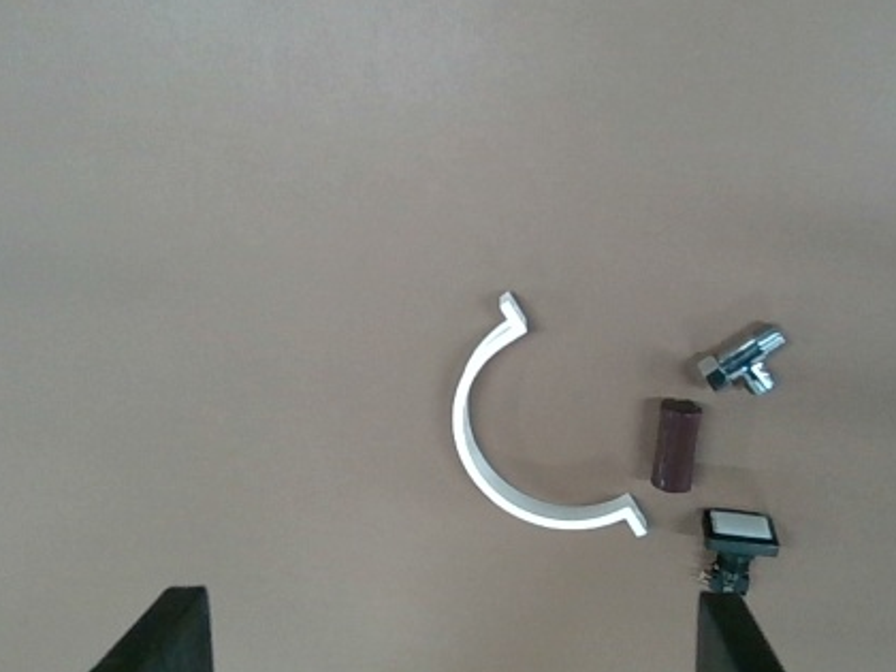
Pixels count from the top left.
**Tell me how much farther the gripper must advance to line up with the brown cylinder near x=677, y=438.
1) 10.0 inches 2) 15.8 inches**
2

**Is the brown cylinder near x=677, y=438 to the gripper's left or to its right?
1) right 2) left**
1

